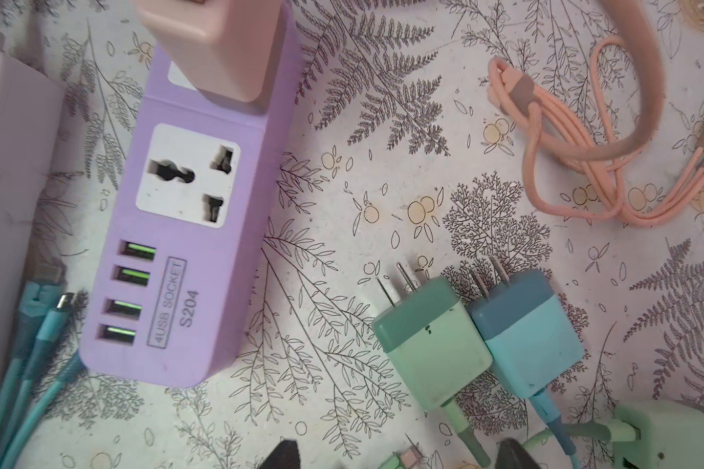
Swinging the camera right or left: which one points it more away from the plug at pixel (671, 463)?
Left.
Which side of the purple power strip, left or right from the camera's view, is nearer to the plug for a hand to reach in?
Right.
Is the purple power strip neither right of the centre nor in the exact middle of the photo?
Yes.
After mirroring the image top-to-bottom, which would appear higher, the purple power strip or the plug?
The plug.
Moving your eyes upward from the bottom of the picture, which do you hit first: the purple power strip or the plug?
The plug.
